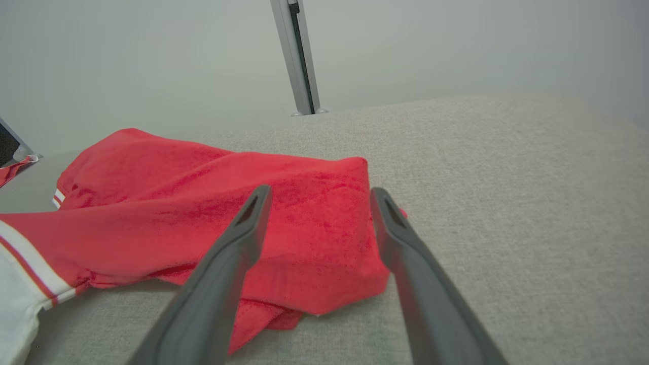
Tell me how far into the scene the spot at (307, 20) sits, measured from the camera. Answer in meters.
0.550 meters

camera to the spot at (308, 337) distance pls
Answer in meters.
0.139 meters

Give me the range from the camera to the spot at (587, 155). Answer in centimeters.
21.8 centimeters

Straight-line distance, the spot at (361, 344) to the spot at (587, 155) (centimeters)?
26.3 centimeters

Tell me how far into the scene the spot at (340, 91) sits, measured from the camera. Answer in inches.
25.3 inches

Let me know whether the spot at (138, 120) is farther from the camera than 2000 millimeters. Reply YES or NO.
NO

